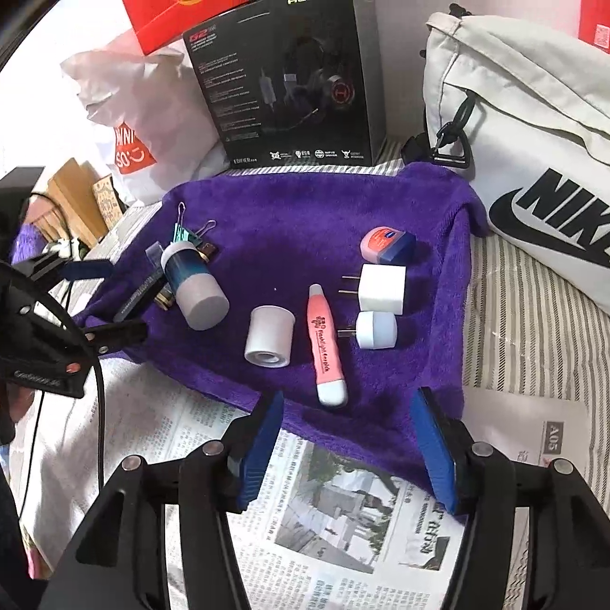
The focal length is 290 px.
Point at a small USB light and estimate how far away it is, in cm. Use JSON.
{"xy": [375, 329], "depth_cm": 16.6}
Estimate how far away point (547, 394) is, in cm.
15.3
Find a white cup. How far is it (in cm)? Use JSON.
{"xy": [268, 336], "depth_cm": 16.8}
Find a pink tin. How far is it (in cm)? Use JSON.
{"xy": [384, 243], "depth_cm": 20.4}
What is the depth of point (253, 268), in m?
0.236
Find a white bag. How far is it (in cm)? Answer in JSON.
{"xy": [553, 155], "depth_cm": 13.2}
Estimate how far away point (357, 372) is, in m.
0.176
